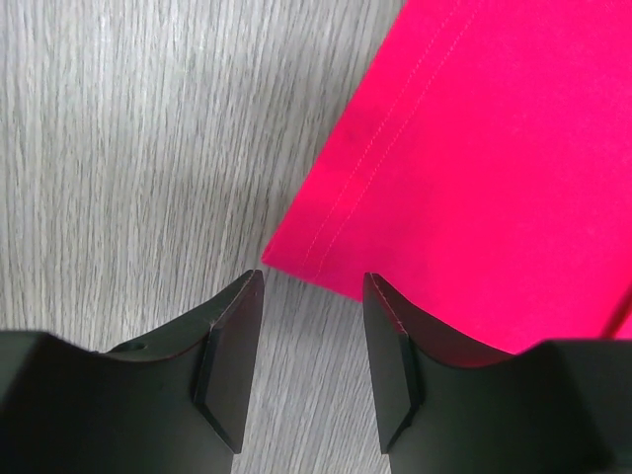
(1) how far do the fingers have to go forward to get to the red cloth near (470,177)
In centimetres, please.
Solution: 3.6 cm
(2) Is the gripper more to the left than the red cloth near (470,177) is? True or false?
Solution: true
